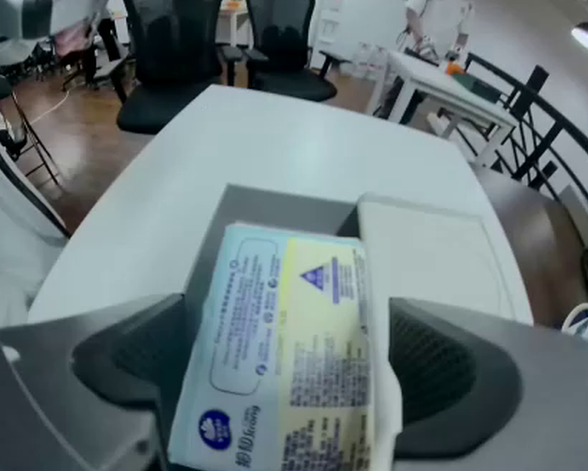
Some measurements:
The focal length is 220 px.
### Give the pixel coordinates of the pack.
(287, 322)

